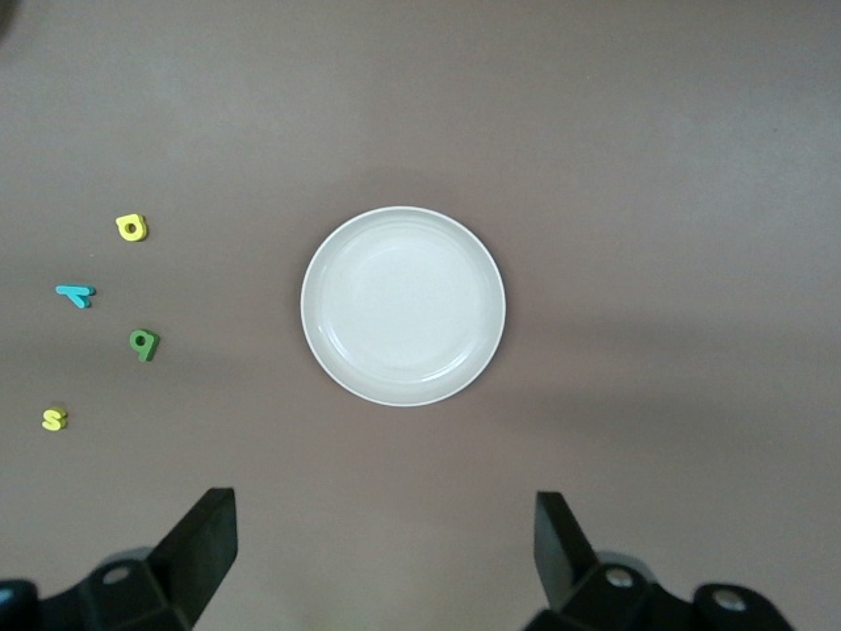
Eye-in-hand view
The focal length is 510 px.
* **forward reach from the jaw tips to the beige plate located at x=404, y=304 (mm):** 354
* **wrist image vertical delta from the tool axis to the beige plate located at x=404, y=304 (mm):** 32 up
